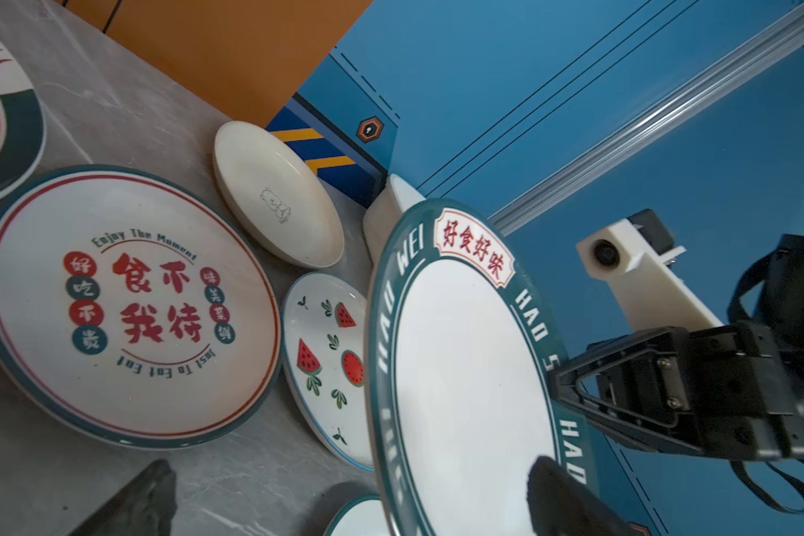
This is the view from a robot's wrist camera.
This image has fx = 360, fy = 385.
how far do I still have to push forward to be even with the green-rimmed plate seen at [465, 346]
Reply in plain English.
The green-rimmed plate seen at [465, 346]: 8.3 cm.

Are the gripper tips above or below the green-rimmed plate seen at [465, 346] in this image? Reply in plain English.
In the image, the gripper tips are below the green-rimmed plate seen at [465, 346].

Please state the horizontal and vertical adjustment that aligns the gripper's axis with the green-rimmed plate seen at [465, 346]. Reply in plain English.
Move the gripper 5.7 cm to the right and 2.4 cm down.

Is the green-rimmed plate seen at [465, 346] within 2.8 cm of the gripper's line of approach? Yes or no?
No

